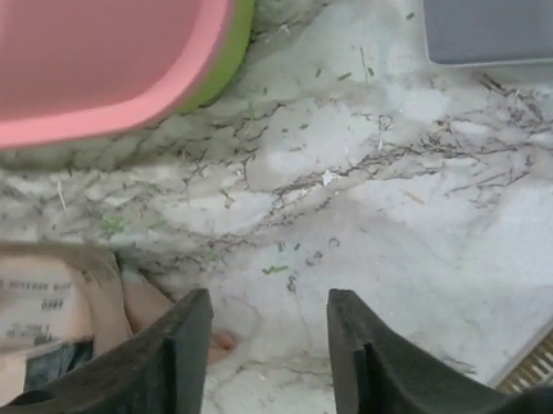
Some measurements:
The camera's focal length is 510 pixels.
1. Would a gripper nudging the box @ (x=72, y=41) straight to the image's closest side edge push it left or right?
left
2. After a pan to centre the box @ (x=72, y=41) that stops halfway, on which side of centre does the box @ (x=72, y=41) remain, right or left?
left
